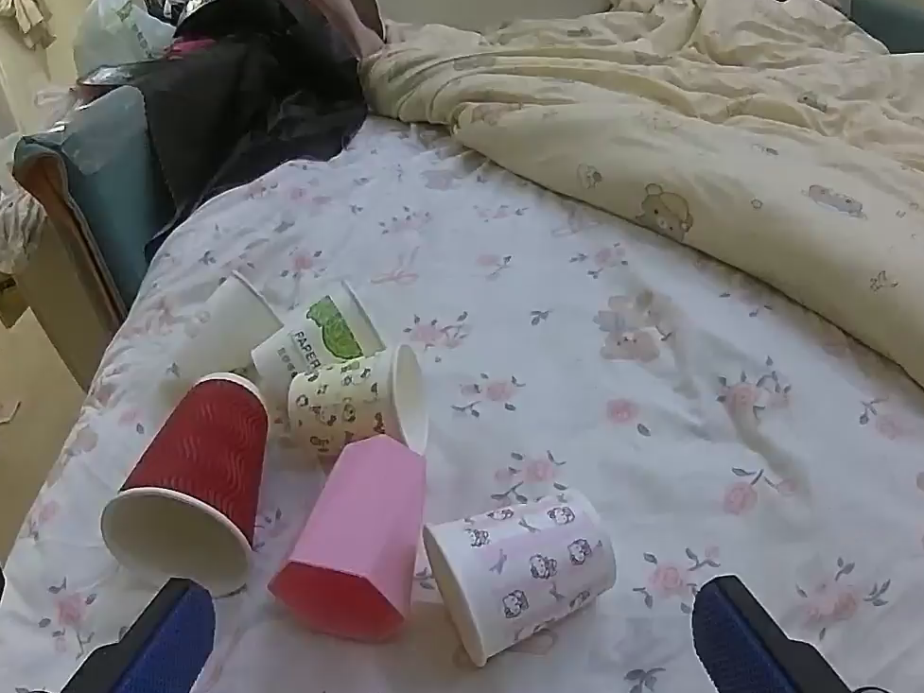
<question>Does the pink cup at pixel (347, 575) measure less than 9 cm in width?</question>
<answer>Yes</answer>
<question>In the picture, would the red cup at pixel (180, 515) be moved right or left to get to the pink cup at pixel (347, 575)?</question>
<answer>Right</answer>
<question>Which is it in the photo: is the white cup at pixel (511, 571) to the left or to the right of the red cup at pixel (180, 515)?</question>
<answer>Right</answer>
